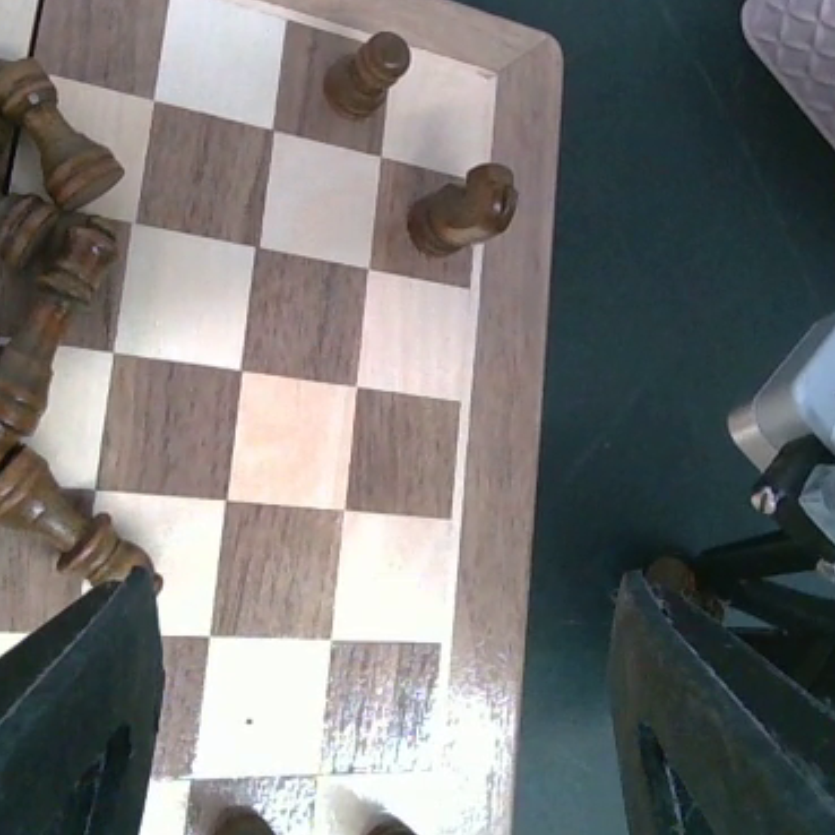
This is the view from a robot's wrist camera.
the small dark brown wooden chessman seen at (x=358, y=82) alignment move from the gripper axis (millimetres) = 9 to the left and 31 up
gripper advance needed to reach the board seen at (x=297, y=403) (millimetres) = 115
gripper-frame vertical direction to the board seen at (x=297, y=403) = down
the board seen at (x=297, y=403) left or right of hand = left
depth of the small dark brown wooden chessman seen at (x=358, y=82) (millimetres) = 218
